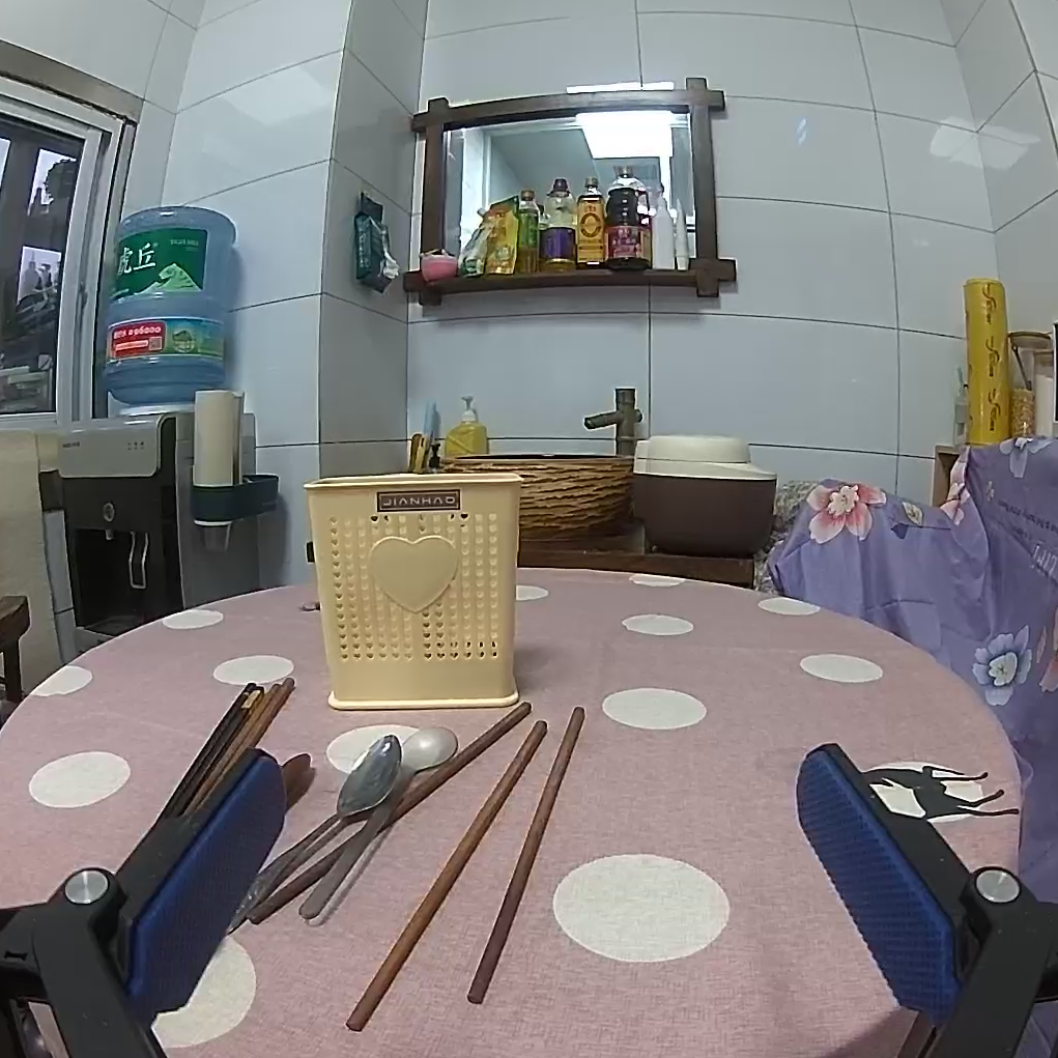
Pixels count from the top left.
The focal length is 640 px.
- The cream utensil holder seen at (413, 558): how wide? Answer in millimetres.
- Edge to edge, the cream utensil holder seen at (413, 558) spans 129 mm.
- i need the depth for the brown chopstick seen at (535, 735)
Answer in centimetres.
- From where the picture was taken, the brown chopstick seen at (535, 735) is about 37.9 cm away.
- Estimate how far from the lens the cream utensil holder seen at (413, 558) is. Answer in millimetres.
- The depth of the cream utensil holder seen at (413, 558) is 404 mm.
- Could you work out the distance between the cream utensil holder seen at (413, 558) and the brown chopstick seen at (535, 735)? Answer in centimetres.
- Taking depth into account, the cream utensil holder seen at (413, 558) and the brown chopstick seen at (535, 735) are 13.5 cm apart.
